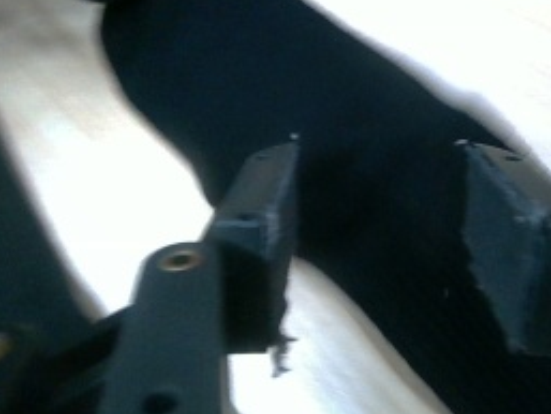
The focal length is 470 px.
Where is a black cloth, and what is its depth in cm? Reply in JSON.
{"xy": [243, 74], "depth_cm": 18.1}
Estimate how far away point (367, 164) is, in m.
0.158
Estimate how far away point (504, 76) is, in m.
0.168
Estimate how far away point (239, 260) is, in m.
0.073
